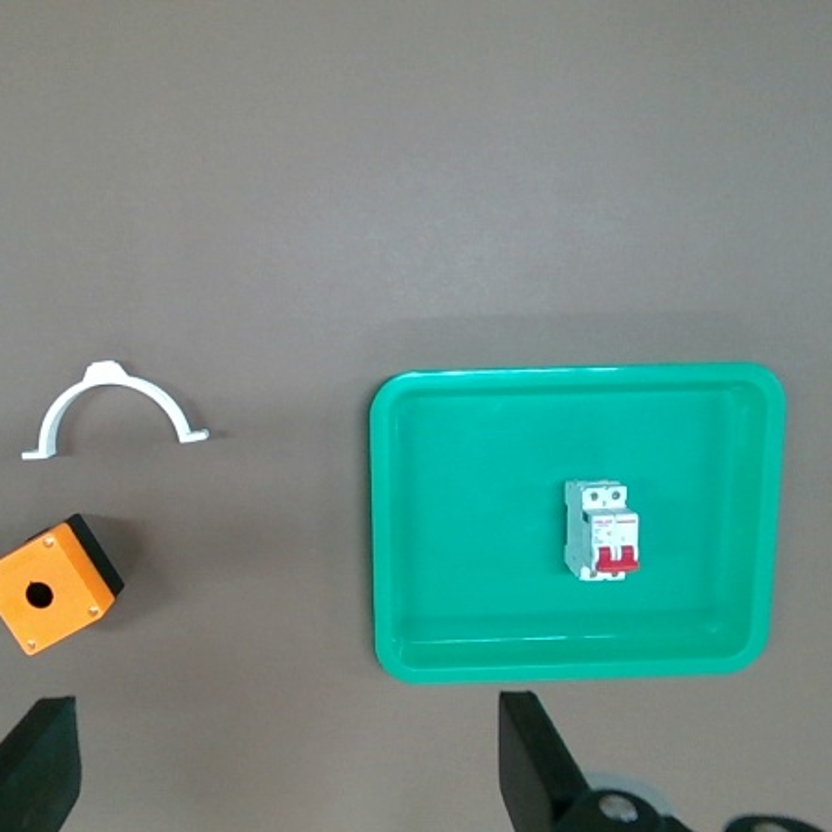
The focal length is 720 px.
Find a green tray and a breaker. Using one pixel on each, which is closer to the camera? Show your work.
Green tray: pixel (407, 557), depth ≈ 61.6 cm
Breaker: pixel (601, 529), depth ≈ 54.6 cm
Comparison: 54.6 < 61.6
Closer: breaker
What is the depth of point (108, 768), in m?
0.649
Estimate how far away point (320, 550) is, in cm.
61.4
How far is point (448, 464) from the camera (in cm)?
60.2
